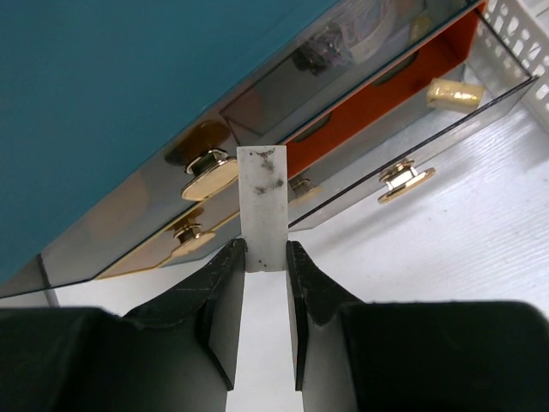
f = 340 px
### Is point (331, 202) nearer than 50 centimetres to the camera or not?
yes

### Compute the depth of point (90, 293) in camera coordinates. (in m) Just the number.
0.498

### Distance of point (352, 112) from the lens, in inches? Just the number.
10.3

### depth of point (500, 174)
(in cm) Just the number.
29.5

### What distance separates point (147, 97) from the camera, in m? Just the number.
0.155

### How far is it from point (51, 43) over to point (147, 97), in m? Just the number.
0.081

